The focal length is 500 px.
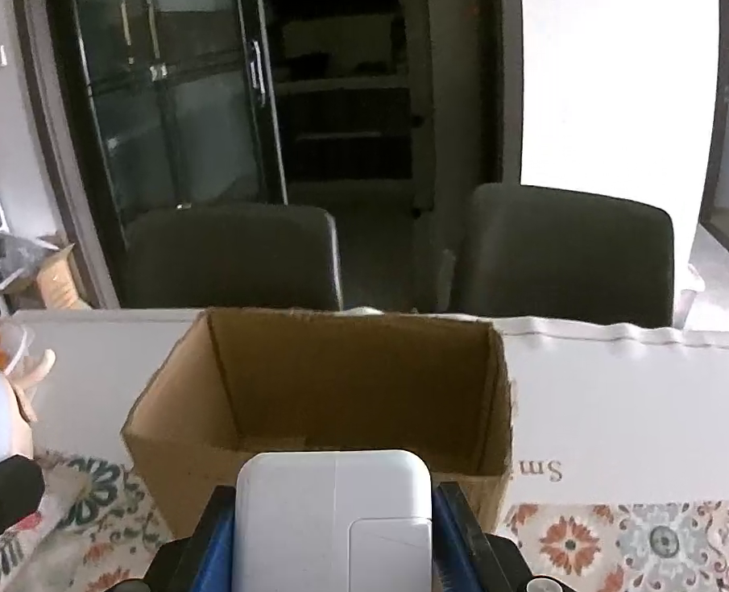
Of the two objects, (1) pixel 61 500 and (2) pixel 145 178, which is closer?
(1) pixel 61 500

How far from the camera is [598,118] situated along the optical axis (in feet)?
4.04

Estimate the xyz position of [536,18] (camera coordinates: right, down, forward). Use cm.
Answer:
(45.7, -75.3, 112.1)

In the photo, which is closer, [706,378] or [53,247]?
[706,378]

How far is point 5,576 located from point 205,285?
51.8 cm

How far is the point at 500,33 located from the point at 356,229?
63.91 inches

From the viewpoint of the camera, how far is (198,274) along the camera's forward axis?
0.74 metres

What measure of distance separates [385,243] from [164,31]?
1.52m

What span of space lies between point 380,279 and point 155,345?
1.61m

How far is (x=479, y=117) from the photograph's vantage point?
59.28 inches

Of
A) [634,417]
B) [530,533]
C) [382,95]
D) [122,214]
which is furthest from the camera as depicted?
[382,95]

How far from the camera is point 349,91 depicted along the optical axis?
3050 millimetres

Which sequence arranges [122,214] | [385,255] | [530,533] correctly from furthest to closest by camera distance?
[385,255], [122,214], [530,533]

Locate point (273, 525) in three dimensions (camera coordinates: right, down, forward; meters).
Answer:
(-0.019, 0.047, 0.094)

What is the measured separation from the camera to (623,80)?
116.3 cm

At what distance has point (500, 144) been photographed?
135.1 cm

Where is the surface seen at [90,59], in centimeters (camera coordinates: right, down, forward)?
(-92.2, -86.9, 140.6)

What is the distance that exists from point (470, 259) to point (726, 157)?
326.1cm

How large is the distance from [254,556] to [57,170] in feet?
6.05

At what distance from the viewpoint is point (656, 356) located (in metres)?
0.55

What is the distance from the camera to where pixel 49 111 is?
1.41 meters

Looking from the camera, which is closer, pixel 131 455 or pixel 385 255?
pixel 131 455

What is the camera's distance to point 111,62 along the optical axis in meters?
1.42
